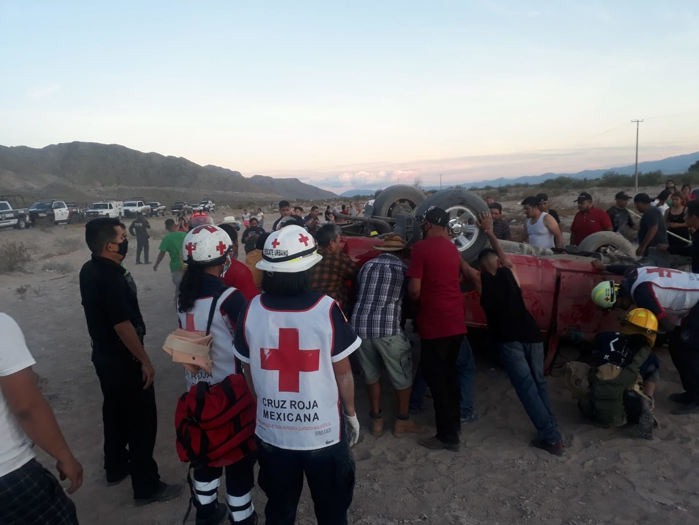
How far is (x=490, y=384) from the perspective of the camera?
17.0ft

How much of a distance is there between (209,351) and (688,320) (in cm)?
401

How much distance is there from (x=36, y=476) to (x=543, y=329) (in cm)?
433

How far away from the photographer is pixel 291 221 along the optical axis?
702 cm

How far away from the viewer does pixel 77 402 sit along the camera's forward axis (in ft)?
16.9

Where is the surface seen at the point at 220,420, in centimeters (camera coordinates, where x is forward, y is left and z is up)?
(246, 66, -81)

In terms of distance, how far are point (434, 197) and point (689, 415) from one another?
3041 millimetres

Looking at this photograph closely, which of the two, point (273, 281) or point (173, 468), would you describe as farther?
point (173, 468)

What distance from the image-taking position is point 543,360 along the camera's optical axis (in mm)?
4613

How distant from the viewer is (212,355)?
272 centimetres

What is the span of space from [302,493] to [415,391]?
5.01ft

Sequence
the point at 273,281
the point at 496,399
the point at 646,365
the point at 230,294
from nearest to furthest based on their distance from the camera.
the point at 273,281, the point at 230,294, the point at 646,365, the point at 496,399

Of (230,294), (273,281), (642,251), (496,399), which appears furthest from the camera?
(642,251)

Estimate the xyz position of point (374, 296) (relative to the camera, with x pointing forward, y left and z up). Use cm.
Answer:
(403, -21, -28)

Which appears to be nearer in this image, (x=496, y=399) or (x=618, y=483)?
(x=618, y=483)

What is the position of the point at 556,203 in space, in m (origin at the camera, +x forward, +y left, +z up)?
(37.66, -16.21, 4.65)

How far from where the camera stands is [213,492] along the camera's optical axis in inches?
109

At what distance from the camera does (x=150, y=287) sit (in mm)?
11258

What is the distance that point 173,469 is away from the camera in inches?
153

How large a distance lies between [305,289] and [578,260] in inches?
150

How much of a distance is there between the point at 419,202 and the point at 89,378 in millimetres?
4780

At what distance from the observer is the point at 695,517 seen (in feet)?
9.88
